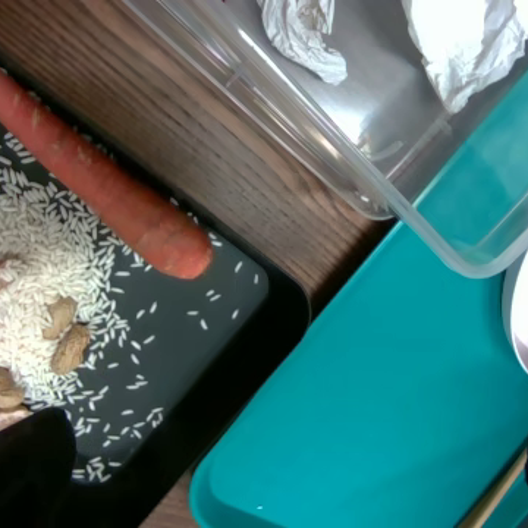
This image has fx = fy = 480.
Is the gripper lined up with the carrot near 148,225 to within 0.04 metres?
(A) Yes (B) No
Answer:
(B)
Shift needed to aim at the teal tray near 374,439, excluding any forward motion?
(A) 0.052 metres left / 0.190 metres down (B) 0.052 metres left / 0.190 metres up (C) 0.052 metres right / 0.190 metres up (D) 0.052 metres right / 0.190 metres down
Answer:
(D)
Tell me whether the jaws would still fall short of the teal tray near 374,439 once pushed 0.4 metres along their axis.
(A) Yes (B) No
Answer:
(B)
